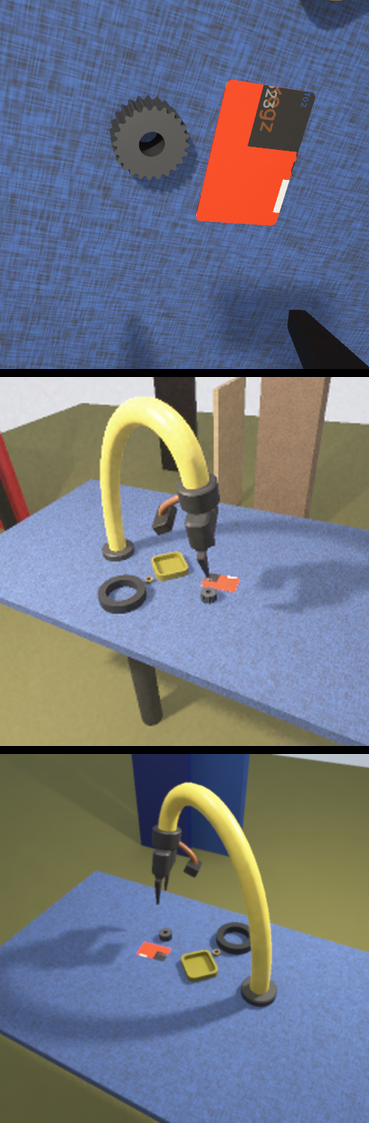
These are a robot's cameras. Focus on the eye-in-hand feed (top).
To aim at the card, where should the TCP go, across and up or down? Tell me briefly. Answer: Roughly 6.2 cm to the right and 0.6 cm up.
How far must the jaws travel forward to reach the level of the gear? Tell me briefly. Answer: Roughly 11.7 cm ahead of the tips.
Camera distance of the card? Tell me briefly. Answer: About 24.8 cm.
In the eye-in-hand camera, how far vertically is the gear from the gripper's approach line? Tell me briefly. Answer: A correction of 1.5 cm up.
